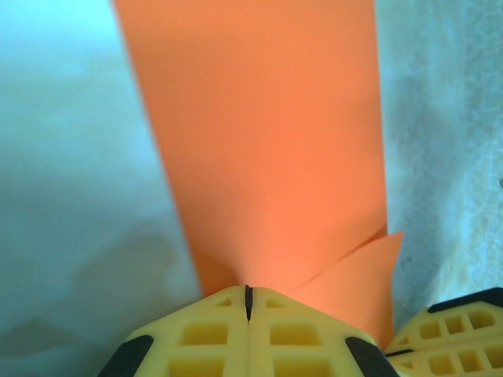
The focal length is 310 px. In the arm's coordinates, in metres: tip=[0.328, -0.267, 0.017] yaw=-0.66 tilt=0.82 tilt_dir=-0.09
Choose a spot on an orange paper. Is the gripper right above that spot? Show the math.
Orange paper: at (261, 88)
Where the gripper would land: (239, 299)
Offset right in the image ≈ 0.007 m
Offset up in the image ≈ 0.066 m
Image right, in the arm's axes = (cos(yaw), sin(yaw)) = (cos(-0.66), sin(-0.66)) = (0.790, -0.613)
Image up, in the arm's axes = (-sin(yaw), cos(yaw)) = (0.613, 0.790)
Move = offset right * image right + offset up * image up = 0.007 * (0.790, -0.613) + 0.066 * (0.613, 0.790) = (0.046, 0.048) m
Goal = tip + move = (0.328, -0.267) + (0.046, 0.048) = (0.374, -0.219) m
Distance to move = sqrt(0.046^2 + 0.048^2) = 0.066 m
Lined up (within 0.02 m)? 0.066 >= 0.02, so no
